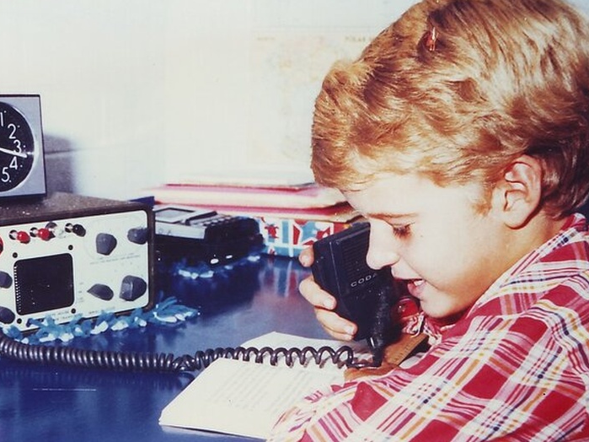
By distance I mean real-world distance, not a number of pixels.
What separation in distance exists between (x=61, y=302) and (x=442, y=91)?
647 mm

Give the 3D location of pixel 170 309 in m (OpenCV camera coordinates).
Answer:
(-0.20, 0.14, 1.15)

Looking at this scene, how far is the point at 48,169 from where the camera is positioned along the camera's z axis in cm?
148

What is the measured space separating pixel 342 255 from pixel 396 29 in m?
0.35

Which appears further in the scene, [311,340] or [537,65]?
[311,340]

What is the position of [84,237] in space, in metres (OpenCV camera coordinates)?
(-0.32, 0.02, 1.05)

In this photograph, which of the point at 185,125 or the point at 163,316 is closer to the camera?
the point at 163,316

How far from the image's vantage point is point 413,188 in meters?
0.78

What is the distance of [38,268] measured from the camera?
1008 mm

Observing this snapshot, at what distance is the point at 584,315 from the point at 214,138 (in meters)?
1.36

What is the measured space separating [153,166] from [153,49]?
0.99 ft

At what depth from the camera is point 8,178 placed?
114 centimetres

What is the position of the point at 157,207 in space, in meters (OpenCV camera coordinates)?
(-0.32, -0.03, 1.63)

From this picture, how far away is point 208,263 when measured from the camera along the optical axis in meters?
1.45

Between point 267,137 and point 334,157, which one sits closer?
point 334,157

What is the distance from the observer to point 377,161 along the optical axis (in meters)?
0.79

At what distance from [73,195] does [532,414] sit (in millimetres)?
896

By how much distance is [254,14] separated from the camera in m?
1.83

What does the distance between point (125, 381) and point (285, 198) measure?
0.75 meters

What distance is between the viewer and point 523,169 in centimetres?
77

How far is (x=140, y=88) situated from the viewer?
177cm

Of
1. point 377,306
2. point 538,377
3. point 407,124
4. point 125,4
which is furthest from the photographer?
point 125,4

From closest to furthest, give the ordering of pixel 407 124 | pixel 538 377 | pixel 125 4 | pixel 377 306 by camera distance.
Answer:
pixel 538 377, pixel 407 124, pixel 377 306, pixel 125 4
